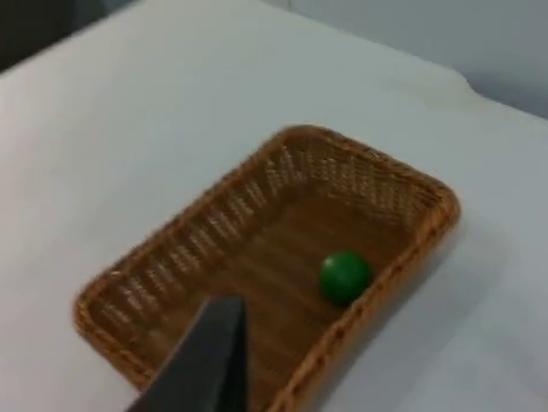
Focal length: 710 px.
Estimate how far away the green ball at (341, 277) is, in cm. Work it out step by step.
Actual size ≈ 4.3 cm
Opposite edges: (324, 295), (361, 258)
Apparent size = √((361 − 324)² + (295 − 258)²) = 52 px
Distance = focal length × actual size / apparent size = 710 × 4.3 / 52 = 58.7 cm
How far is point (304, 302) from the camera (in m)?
0.598
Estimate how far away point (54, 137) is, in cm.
82.9
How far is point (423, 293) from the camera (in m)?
0.608
